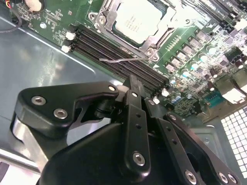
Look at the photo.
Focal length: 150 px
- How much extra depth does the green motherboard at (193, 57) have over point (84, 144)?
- 129 millimeters.
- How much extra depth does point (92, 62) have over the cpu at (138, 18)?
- 54 millimeters.
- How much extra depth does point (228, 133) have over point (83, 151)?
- 124 millimeters.
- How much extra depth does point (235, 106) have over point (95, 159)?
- 134 millimeters.
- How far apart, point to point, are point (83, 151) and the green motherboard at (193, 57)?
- 184 millimeters.
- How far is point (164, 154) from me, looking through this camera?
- 81 millimeters.
